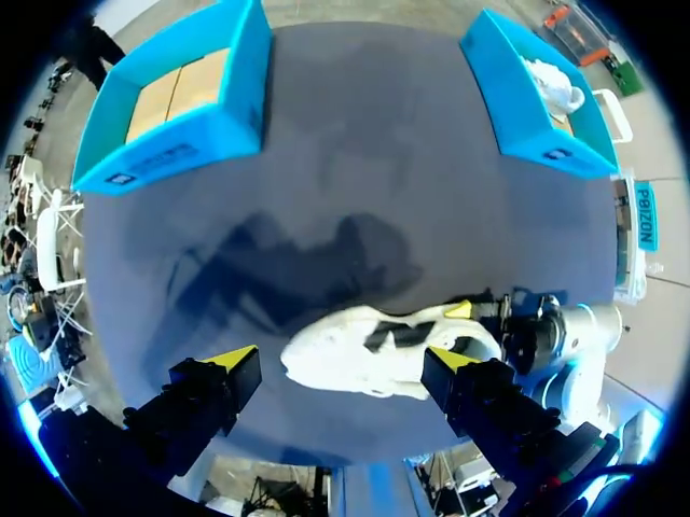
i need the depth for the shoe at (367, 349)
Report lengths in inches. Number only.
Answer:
10.1
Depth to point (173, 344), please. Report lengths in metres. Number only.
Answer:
0.326
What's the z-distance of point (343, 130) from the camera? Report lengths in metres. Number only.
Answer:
0.297
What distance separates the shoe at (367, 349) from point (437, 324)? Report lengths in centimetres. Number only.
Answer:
9.5
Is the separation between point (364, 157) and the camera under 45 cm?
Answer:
yep
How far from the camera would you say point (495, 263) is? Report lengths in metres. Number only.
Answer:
0.323
